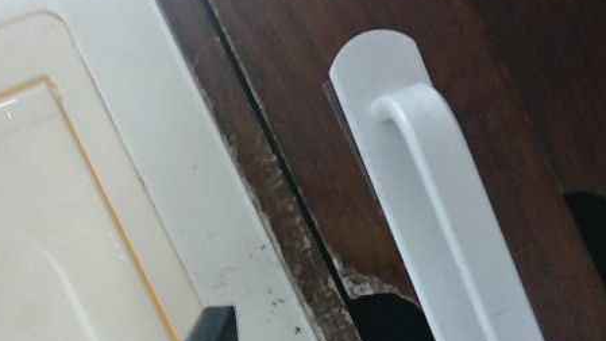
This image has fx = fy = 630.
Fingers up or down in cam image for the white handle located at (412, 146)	Up.
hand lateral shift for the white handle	Left 0.4 centimeters.
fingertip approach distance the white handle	2.1 centimeters.
